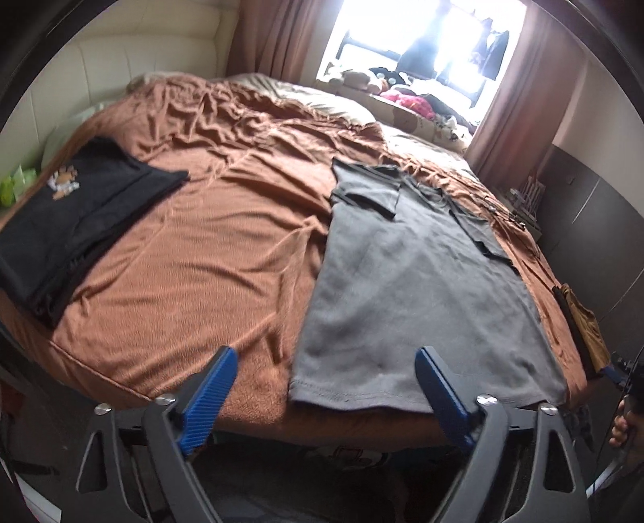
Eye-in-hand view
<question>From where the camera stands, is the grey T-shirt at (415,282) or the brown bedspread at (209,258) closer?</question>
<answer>the brown bedspread</answer>
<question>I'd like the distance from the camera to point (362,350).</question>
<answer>24.2 cm</answer>
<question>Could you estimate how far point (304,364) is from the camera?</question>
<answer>20.7 cm</answer>
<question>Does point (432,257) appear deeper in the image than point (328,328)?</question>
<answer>yes</answer>
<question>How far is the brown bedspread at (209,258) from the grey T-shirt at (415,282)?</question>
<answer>28.6 cm</answer>
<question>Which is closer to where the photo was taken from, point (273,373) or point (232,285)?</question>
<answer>point (273,373)</answer>
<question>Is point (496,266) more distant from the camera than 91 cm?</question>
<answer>no</answer>
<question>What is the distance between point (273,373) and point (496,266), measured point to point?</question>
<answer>56.6 cm</answer>
